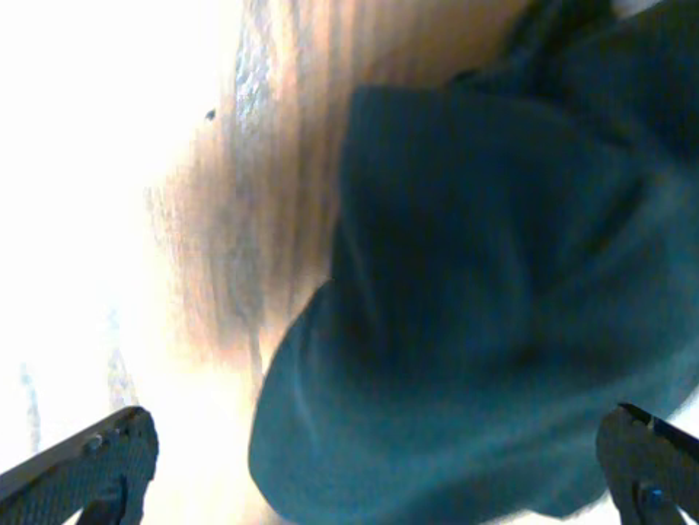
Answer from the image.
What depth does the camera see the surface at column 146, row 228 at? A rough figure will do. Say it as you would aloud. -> One hundred thirty-eight millimetres.
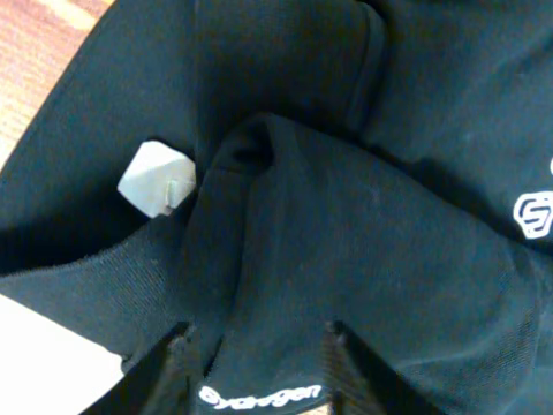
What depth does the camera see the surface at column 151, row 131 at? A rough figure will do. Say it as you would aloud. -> One hundred fifty-one millimetres.
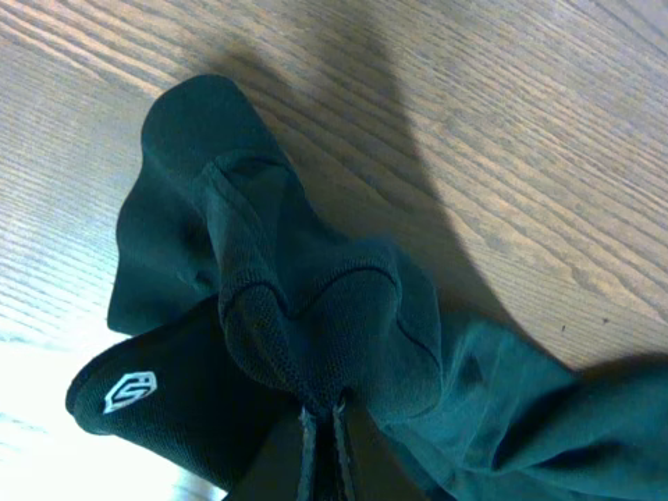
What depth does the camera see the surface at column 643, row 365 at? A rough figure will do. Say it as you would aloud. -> Three hundred ninety-one millimetres.
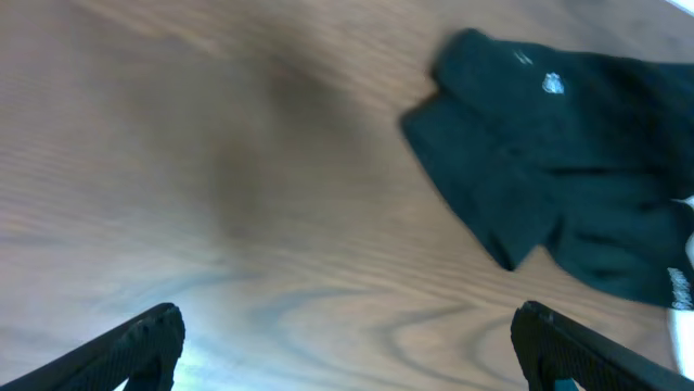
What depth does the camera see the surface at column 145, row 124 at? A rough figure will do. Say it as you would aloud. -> Two hundred eighty-seven millimetres.
